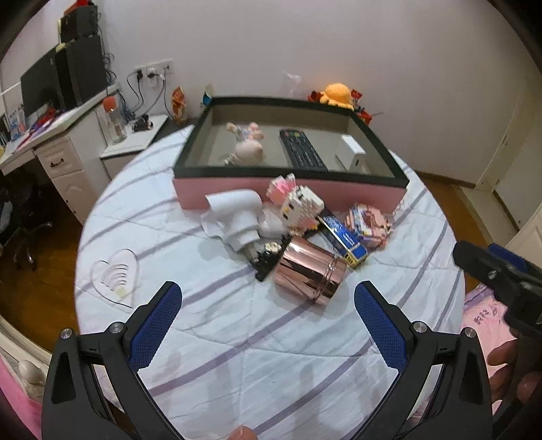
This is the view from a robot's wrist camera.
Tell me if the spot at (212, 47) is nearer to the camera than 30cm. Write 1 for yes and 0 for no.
0
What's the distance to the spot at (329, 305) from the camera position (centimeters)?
about 17.4cm
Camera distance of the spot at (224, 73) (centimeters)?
about 90.4cm
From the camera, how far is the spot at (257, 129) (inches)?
about 10.9in
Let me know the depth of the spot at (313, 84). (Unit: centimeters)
about 98.2cm
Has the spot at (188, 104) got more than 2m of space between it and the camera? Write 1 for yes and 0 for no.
0
